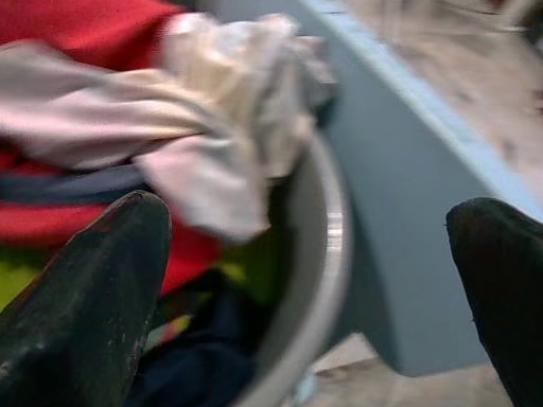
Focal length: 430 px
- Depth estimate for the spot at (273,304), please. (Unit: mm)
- 344 millimeters
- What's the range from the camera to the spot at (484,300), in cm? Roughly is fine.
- 9 centimeters
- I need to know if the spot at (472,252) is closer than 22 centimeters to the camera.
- Yes
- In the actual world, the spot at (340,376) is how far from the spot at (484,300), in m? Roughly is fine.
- 0.84 meters
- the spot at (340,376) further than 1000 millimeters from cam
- No
